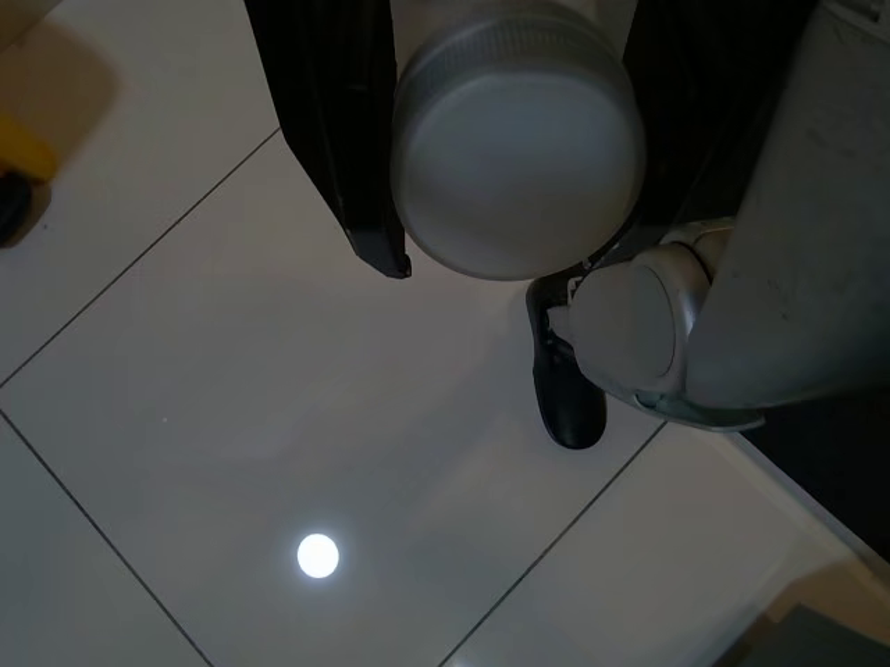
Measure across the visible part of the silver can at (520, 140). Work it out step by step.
True size ~ 3.4 cm
Opposite edges: (392, 140), (644, 140)
Size in the image = 644 - 392 = 252 px
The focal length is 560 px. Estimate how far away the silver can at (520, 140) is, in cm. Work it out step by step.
Distance = focal length * true size / size in the image = 560 * 3.4 / 252 = 7.6 cm
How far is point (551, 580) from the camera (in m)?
0.547
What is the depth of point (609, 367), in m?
0.336
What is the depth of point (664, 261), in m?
0.256
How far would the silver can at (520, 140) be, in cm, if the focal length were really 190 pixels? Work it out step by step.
Distance = focal length * true size / size in the image = 190 * 3.4 / 252 = 2.6 cm
